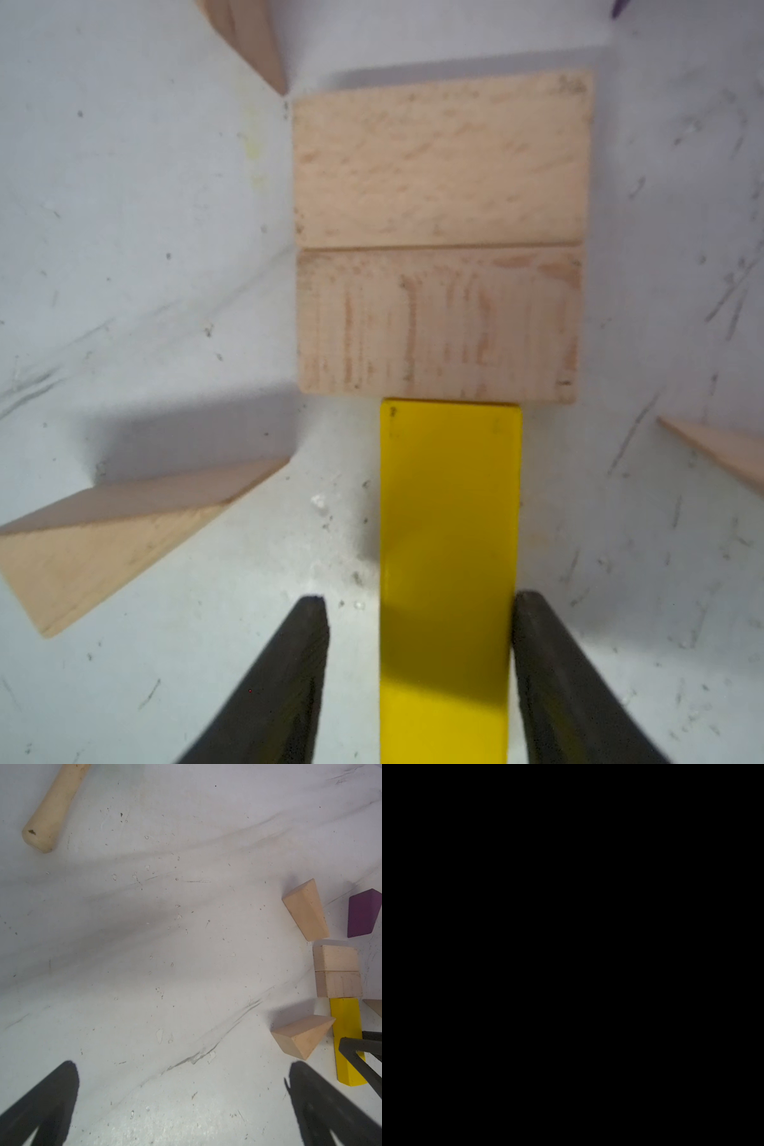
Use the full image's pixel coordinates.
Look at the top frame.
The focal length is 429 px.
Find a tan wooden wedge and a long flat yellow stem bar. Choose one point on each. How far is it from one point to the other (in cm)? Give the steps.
Tan wooden wedge: pixel (108, 536), depth ≈ 9.2 cm
Long flat yellow stem bar: pixel (449, 529), depth ≈ 9.0 cm
Difference in the image plane ≈ 7.3 cm
Depth difference = 9.2 − 9.0 = 0.2 cm
Total distance = √(difference in the image plane² + depth difference²) = √(7.3² + 0.2²) = 7.3 cm
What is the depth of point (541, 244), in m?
0.084
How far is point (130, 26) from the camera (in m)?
0.108
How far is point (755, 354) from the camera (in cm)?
9.2
